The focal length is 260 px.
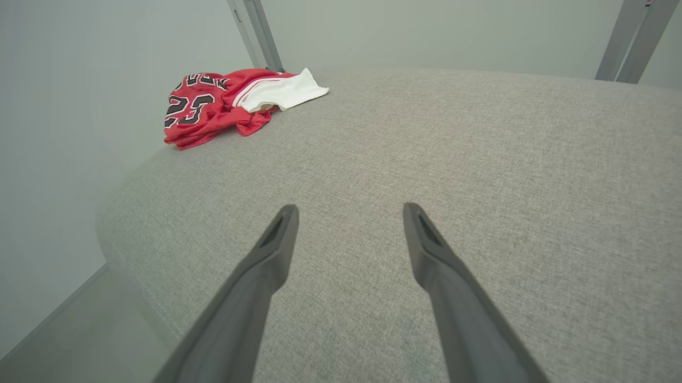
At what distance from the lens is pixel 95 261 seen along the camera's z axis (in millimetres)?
652

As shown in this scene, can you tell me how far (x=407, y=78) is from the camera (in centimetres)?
39.7

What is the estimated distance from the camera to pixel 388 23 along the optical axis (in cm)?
70.1

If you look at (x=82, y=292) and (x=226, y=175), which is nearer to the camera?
(x=226, y=175)

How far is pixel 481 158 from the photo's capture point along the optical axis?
0.229 meters

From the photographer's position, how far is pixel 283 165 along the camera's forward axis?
29.5cm

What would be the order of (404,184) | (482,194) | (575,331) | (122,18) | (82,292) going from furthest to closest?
(82,292), (122,18), (404,184), (482,194), (575,331)

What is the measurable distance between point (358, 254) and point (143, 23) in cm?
80.6

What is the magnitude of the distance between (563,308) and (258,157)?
0.304m

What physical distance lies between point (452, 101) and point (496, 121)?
2.56 inches

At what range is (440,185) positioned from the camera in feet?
0.717

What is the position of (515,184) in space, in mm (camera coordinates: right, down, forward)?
(136, -4, 201)

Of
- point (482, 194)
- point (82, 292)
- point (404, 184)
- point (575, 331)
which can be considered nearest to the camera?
point (575, 331)

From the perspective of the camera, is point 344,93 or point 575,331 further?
point 344,93

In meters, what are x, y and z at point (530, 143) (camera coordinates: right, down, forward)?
(0.170, -0.042, 0.229)

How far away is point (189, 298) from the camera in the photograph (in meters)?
0.224

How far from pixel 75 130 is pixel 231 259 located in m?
0.630

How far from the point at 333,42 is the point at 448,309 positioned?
922 mm

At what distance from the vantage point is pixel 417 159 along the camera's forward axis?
9.73 inches

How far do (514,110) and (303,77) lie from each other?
31.3 centimetres

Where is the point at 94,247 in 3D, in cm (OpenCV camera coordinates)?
(-62.5, 14.5, 64.4)

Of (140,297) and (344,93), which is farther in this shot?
(344,93)

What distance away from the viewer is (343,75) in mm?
467
